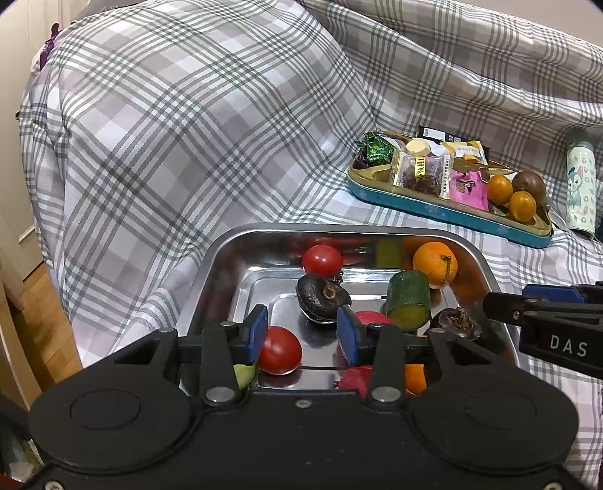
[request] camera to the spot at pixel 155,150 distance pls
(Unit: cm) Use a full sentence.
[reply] The spot at pixel 155,150 lies at roughly 22.7 cm from the camera.
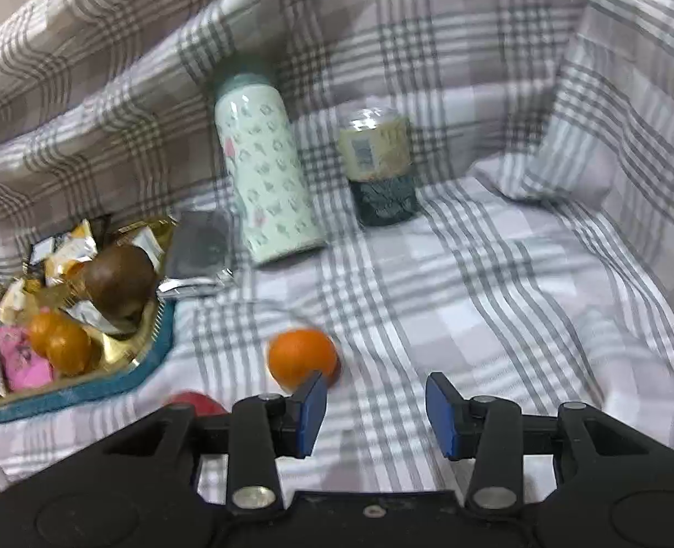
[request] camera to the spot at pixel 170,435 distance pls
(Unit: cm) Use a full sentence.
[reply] The spot at pixel 170,435 lies at roughly 7.5 cm from the camera.
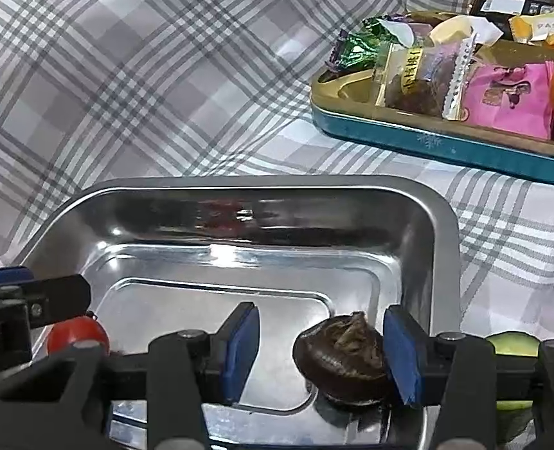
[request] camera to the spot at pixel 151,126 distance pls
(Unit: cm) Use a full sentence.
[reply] The spot at pixel 151,126 lies at roughly 36.9 cm from the camera.
